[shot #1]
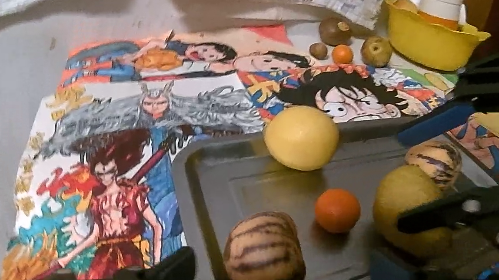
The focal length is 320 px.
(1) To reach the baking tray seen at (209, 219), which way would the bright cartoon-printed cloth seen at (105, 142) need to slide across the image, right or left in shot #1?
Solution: right
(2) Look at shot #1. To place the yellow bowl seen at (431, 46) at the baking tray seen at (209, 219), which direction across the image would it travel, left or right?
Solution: left
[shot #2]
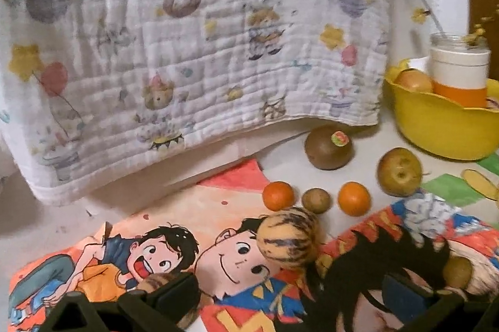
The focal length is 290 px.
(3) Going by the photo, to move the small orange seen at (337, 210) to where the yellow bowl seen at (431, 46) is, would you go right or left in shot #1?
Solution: right
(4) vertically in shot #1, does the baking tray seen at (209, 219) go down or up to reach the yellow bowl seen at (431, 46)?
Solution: up
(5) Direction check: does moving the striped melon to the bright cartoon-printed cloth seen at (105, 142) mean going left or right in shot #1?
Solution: left
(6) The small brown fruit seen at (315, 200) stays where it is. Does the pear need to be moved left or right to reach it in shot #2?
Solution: left
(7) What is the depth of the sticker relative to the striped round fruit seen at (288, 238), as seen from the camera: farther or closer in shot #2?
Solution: farther
